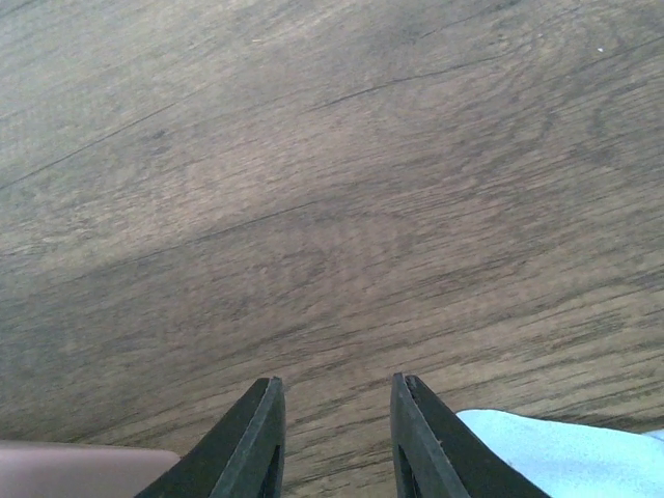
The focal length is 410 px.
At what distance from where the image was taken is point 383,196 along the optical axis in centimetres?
15.8

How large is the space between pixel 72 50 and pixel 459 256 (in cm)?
24.6

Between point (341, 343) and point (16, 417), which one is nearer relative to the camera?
point (341, 343)

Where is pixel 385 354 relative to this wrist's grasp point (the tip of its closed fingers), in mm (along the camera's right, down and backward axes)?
(16, 0, -44)

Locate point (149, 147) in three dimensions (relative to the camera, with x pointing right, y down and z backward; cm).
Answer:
(-9.0, -5.0, -19.5)

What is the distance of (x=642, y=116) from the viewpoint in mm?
145

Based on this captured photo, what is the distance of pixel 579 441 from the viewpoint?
11.9 centimetres

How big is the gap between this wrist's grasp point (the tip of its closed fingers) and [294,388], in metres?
0.052

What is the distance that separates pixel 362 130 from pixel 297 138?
0.094ft

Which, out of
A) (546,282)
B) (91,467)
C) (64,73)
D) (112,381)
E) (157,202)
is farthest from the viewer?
(64,73)

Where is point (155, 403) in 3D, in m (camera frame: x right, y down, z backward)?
(-0.068, 0.057, -0.153)

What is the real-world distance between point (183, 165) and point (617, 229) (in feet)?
0.576

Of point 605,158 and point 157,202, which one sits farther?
point 157,202

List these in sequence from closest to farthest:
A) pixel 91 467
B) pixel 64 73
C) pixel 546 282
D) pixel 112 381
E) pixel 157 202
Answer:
pixel 91 467 → pixel 546 282 → pixel 112 381 → pixel 157 202 → pixel 64 73

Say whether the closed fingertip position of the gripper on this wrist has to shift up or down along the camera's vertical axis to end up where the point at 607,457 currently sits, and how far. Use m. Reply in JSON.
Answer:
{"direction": "down", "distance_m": 0.024}

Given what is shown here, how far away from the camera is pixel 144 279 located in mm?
171

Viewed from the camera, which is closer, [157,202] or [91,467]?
[91,467]

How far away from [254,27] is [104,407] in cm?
18.7

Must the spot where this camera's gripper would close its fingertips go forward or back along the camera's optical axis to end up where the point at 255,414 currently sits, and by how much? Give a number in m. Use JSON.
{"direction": "back", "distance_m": 0.021}

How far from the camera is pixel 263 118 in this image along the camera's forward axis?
0.605 feet

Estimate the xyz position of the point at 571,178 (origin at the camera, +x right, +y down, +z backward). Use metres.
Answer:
(0.084, -0.026, -0.144)

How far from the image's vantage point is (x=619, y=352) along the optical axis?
0.123 metres

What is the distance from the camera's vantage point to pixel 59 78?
228 mm

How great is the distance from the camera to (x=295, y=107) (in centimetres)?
18.2

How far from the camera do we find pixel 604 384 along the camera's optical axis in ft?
0.400

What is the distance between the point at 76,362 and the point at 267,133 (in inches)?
4.95

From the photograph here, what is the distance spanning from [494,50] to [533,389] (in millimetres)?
134
